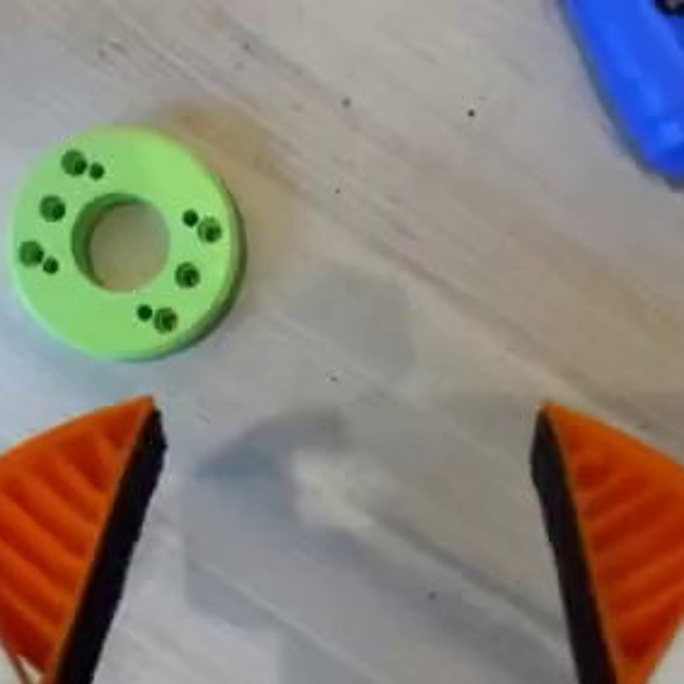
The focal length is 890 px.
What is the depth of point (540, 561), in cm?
35.8
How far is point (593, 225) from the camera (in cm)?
35.6
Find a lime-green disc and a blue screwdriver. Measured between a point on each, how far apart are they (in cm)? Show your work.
Lime-green disc: pixel (122, 165), depth ≈ 33.9 cm
Blue screwdriver: pixel (658, 44), depth ≈ 31.4 cm
Gap across the image ≈ 19.9 cm
Depth gap = 33.9 - 31.4 = 2.5 cm
Distance = √(gap across the image² + depth gap²) = √(19.9² + 2.5²) = 20.1 cm
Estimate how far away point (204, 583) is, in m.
0.361
